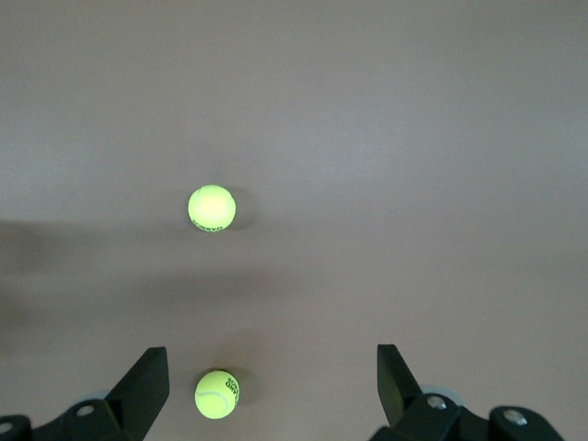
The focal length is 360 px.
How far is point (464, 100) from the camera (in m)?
0.546
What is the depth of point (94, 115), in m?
0.530
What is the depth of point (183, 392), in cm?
57.9
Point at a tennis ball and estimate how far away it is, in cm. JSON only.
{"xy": [217, 390], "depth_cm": 52.2}
